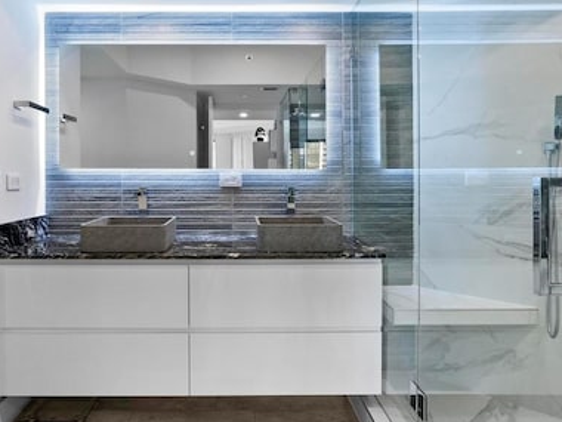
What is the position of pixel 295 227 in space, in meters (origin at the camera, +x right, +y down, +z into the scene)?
(0.06, 0.07, 2.28)

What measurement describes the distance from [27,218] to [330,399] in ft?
6.38

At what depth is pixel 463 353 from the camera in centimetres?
177

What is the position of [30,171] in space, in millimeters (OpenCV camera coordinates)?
(-1404, -223, 2594)

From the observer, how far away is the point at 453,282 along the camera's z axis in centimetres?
182

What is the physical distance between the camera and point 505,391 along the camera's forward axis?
161 cm

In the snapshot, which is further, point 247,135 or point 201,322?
point 247,135

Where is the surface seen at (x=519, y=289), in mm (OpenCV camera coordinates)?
(702, 229, 1546)

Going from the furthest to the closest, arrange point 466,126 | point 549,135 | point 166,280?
point 166,280 → point 466,126 → point 549,135

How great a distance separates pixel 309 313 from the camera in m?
2.27

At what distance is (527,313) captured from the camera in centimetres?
154

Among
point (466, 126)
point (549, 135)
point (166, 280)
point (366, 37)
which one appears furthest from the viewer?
point (366, 37)

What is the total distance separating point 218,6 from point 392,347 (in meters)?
2.08

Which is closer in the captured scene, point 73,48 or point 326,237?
point 326,237

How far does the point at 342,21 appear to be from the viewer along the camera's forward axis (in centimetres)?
294

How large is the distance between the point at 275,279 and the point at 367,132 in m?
0.99

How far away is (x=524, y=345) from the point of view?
1.56m

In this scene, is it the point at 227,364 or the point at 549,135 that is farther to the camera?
the point at 227,364

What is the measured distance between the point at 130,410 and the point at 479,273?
1884mm

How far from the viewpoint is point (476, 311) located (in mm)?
1705

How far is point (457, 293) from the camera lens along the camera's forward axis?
5.91 feet

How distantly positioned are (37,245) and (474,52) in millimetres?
2123

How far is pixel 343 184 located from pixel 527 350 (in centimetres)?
161
